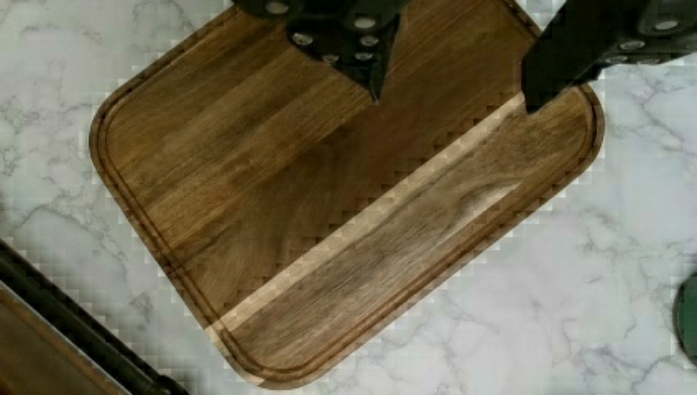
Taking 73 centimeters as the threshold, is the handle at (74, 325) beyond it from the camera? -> Nope
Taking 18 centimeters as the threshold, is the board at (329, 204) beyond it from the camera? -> Yep
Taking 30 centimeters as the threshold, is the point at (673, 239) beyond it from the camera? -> Yep
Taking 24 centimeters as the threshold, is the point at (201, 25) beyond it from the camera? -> Yep
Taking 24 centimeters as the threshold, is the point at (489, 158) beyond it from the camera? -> Yep
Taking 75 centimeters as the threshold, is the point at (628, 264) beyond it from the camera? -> Nope
